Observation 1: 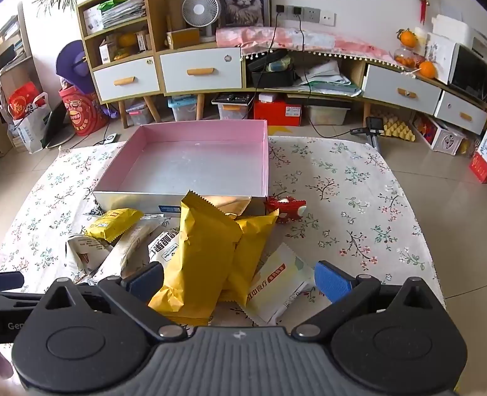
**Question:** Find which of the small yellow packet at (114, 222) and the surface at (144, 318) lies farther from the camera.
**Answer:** small yellow packet at (114, 222)

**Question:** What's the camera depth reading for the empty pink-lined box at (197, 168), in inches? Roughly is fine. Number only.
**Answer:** 15

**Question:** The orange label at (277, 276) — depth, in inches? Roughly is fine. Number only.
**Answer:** 9

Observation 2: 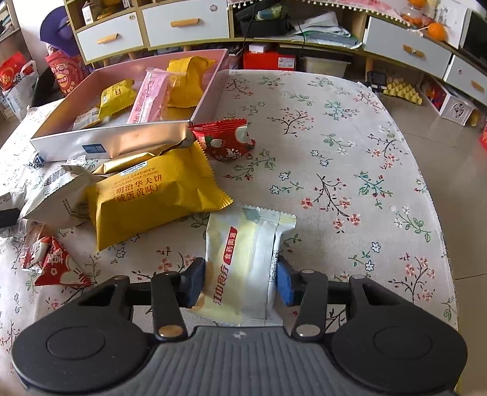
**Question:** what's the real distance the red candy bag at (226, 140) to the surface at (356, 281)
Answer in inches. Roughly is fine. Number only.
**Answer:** 6

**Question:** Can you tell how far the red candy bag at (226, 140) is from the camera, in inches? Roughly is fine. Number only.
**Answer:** 7

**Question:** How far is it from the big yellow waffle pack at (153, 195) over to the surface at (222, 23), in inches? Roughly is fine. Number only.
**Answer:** 37

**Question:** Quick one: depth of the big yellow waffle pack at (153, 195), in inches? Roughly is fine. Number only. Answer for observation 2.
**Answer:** 6

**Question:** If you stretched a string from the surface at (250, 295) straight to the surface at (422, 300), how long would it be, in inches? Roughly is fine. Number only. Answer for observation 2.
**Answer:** 6

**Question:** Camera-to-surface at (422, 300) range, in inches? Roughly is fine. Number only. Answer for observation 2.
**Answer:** 5

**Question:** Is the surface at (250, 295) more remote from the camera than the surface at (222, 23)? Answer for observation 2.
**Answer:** no

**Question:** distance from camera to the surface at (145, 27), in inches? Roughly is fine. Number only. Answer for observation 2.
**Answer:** 29

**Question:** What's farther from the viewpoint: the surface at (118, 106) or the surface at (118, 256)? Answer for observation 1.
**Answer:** surface at (118, 106)

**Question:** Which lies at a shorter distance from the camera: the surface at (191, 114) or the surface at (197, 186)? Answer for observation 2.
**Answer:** surface at (197, 186)

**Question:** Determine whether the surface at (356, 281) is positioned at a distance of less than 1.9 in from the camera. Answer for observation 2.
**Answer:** no

